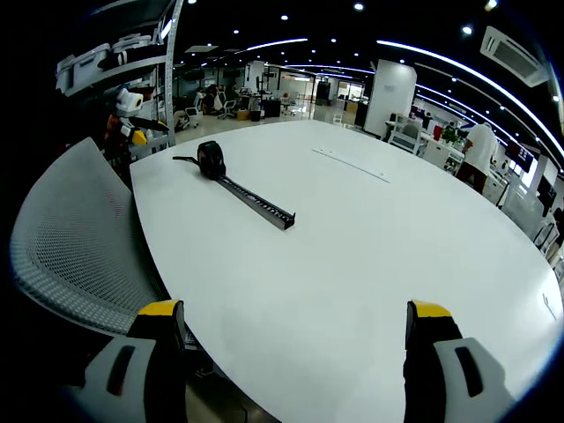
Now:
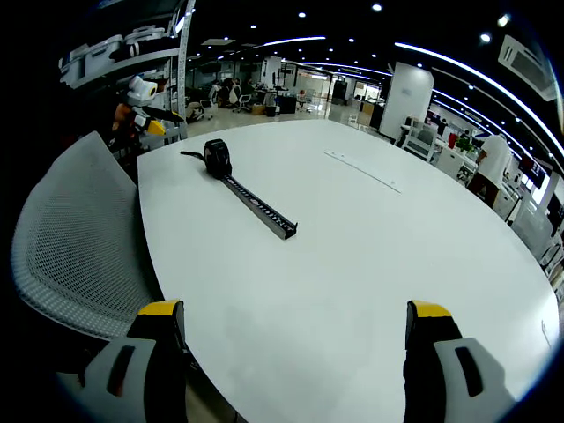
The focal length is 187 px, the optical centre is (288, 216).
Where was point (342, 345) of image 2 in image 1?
[352, 326]
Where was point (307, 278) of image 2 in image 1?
[310, 264]
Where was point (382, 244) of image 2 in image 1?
[378, 230]
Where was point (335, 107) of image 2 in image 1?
[319, 107]
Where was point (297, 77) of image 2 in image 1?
[280, 81]
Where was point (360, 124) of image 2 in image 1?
[345, 123]
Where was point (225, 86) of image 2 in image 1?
[209, 93]
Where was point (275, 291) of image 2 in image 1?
[280, 279]
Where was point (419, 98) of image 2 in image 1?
[403, 93]
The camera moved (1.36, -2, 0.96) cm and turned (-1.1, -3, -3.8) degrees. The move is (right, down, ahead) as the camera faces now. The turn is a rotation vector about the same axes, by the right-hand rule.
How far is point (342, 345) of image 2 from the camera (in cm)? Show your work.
Same point in image 1: (352, 326)
Lens distortion: too large to triangulate
Depth ≈ 18.1 cm
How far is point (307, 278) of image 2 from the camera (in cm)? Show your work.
Same point in image 1: (310, 264)
Lens distortion: small
Corrected for the turn = (310, 264) rotated by (1.1, 3, 3.8) degrees = (317, 262)
Disparity in y = 262 − 278 = -16 px
Pixels from centre = 262 − 216 = 46 px
Depth = (focal length × move down − pixels from centre × move ahead) ÷ disparity = (187 × (-2) − 46 × 0.96) ÷ (-16) = (-374 − 44.16) ÷ (-16) = -418.16 ÷ (-16) = 26.1 cm
